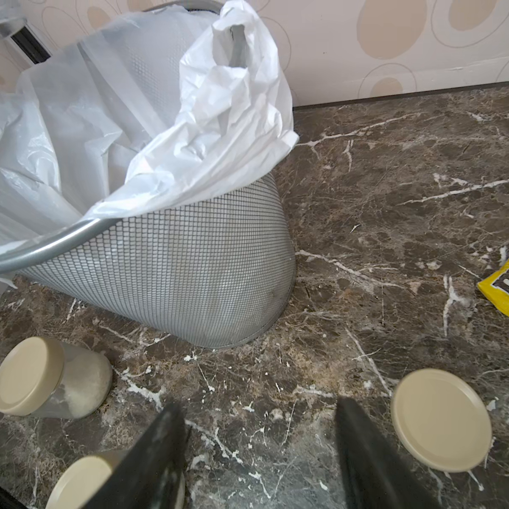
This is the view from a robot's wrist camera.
1. Is the gripper to the left or right of the beige lid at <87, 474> in the image?
Right
2. How must the beige lid at <87, 474> translate in the camera frame (left/right, up/down, forward/back) to arrive where the jar at <53, 377> is?
Left by 88 millimetres, up by 49 millimetres, forward by 79 millimetres
